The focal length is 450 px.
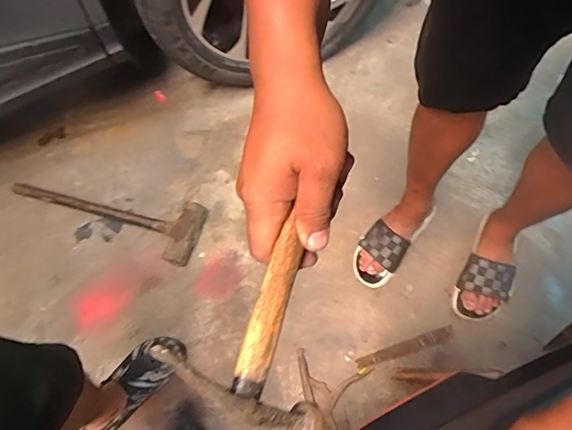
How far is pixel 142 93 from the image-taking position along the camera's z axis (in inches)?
55.89

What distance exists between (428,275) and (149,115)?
3.074ft

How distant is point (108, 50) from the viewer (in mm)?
1059

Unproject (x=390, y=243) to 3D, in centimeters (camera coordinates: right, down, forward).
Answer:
(25.3, 6.9, 109.9)

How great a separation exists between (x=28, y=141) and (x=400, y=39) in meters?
1.153

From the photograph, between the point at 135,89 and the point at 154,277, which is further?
the point at 135,89

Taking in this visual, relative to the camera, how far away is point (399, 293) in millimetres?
1123

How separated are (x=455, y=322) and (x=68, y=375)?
0.822 m

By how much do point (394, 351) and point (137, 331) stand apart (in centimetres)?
63.3

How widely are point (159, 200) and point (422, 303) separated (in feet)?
2.480

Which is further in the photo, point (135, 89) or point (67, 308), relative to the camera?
point (135, 89)

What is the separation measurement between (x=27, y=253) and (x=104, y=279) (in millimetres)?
237

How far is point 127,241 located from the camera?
124.2 cm

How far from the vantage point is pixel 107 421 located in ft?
3.315

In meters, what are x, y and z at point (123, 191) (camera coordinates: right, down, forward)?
(-0.468, -0.067, 1.309)

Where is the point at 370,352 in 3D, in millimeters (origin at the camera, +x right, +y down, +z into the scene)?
(198, 325, 1072)

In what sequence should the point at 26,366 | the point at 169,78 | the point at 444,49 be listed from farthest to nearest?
the point at 169,78 → the point at 444,49 → the point at 26,366

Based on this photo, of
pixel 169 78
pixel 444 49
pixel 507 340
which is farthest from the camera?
pixel 169 78

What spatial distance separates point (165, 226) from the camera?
4.021 feet

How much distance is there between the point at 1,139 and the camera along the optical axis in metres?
1.315

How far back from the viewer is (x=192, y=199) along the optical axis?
127.6 centimetres

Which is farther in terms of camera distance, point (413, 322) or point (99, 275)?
point (99, 275)

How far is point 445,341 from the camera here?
1058mm
